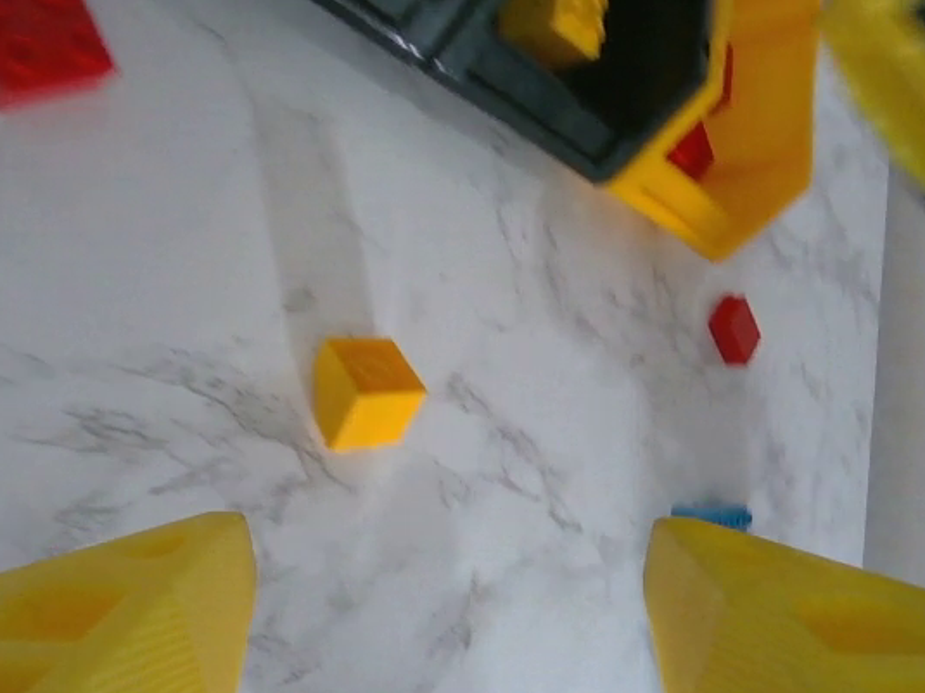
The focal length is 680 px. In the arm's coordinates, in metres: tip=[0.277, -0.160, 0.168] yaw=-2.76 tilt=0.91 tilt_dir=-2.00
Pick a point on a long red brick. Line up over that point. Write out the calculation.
Long red brick: at (12, 6)
Where the gripper would land: (110, 452)
Gap right in the image ≈ -0.035 m
Gap up in the image ≈ 0.123 m
Image right, in the arm's axes = (cos(yaw), sin(yaw)) = (cos(-2.76), sin(-2.76)) = (-0.928, -0.372)
Image up, in the arm's axes = (-sin(yaw), cos(yaw)) = (0.372, -0.928)
Move = gap right × image right + gap up × image up = -0.035 × (-0.928, -0.372) + 0.123 × (0.372, -0.928) = (0.078, -0.101) m
New position = tip + move = (0.277, -0.160) + (0.078, -0.101) = (0.355, -0.261) m
Length of the move = √(0.078² + (-0.101)²) = 0.128 m
Lined up already (within 0.02 m)? 0.128 ≥ 0.02, so no
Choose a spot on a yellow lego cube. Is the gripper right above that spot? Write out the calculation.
Yellow lego cube: at (363, 393)
Where the gripper would land: (110, 452)
Gap right in the image ≈ 0.075 m
Gap up in the image ≈ 0.018 m
Image right, in the arm's axes = (cos(yaw), sin(yaw)) = (cos(-2.76), sin(-2.76)) = (-0.928, -0.372)
Image up, in the arm's axes = (-sin(yaw), cos(yaw)) = (0.372, -0.928)
Move = gap right × image right + gap up × image up = 0.075 × (-0.928, -0.372) + 0.018 × (0.372, -0.928) = (-0.063, -0.045) m
New position = tip + move = (0.277, -0.160) + (-0.063, -0.045) = (0.214, -0.205) m
Length of the move = √((-0.063)² + (-0.045)²) = 0.077 m
Lined up (within 0.02 m)? 0.077 ≥ 0.02, so no
